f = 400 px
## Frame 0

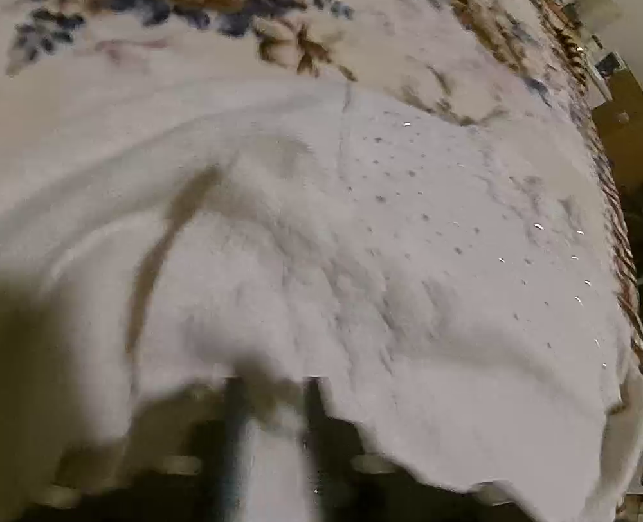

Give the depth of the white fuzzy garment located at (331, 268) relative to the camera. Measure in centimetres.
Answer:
about 17.1 cm
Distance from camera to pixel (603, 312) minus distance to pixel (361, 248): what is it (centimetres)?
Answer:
about 14.2 cm
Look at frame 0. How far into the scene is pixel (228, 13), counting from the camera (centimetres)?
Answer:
about 19.5 cm
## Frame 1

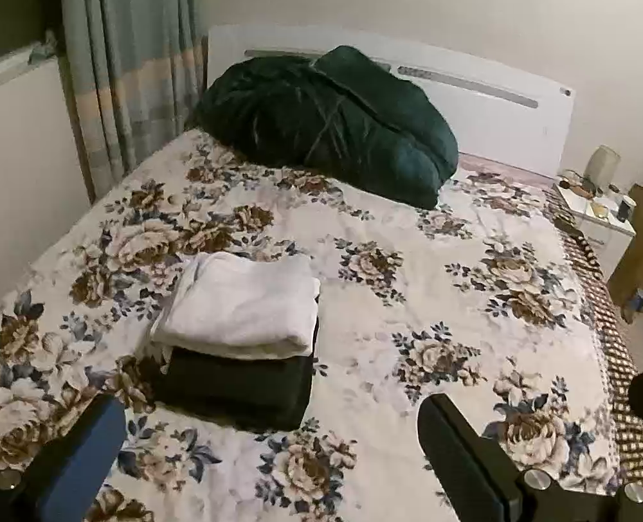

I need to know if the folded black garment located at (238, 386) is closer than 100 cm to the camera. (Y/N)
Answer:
Y
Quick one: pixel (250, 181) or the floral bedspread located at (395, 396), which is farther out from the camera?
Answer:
pixel (250, 181)
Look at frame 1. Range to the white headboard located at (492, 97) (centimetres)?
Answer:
about 163.0 cm
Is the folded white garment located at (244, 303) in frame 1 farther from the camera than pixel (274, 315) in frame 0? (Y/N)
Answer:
Y
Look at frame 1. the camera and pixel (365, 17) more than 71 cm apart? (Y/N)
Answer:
Y
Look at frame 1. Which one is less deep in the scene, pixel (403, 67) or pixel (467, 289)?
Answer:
pixel (467, 289)
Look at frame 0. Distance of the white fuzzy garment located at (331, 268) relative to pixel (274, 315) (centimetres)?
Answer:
about 3.6 cm
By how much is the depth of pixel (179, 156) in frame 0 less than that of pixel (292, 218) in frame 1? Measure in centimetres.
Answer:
101.2 cm
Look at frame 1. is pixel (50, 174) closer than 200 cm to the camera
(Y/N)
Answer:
Y
